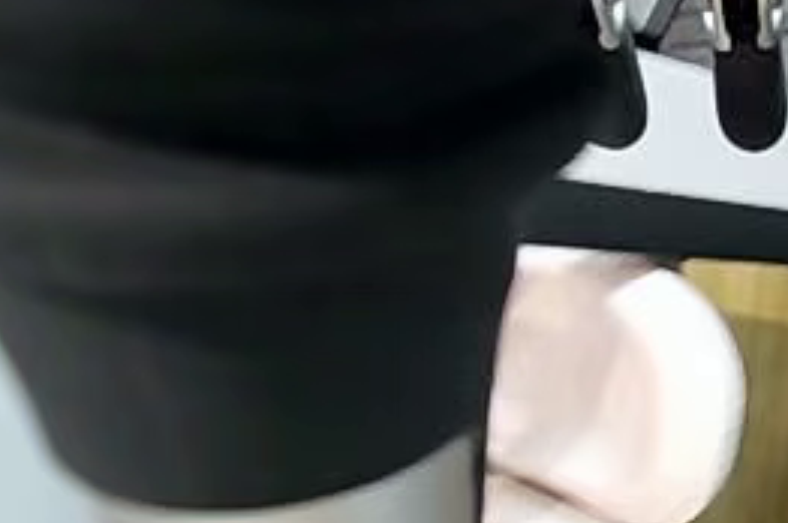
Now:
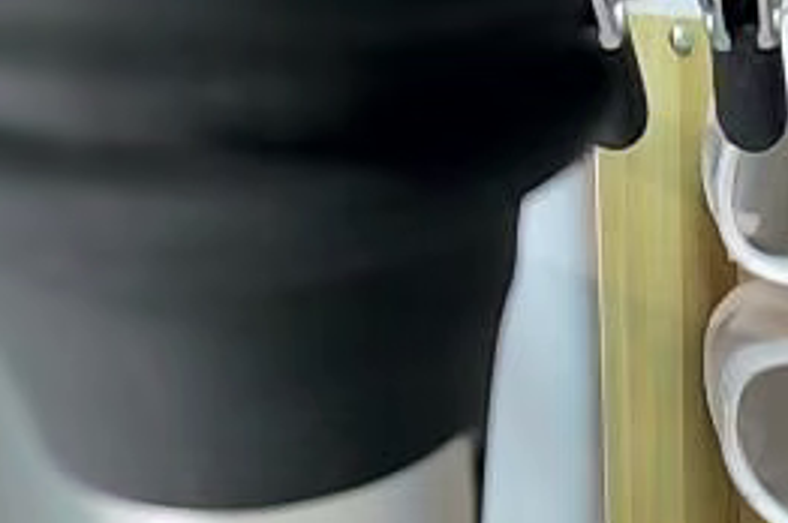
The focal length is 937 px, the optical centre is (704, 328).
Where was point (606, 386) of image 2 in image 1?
out of view
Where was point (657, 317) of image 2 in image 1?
hidden
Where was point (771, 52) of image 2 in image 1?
on the gripper
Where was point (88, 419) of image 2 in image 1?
on the gripper
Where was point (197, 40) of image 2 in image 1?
on the gripper
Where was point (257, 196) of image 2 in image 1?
on the gripper
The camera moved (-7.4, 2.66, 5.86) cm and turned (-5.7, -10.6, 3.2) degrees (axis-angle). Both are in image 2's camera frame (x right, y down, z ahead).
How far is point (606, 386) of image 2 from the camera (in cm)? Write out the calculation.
In image 1: out of view, so can't triangulate
Depth by eye ≈ 44.6 cm
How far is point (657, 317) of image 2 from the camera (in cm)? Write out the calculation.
In image 1: hidden, so can't triangulate
Depth by eye ≈ 45.2 cm
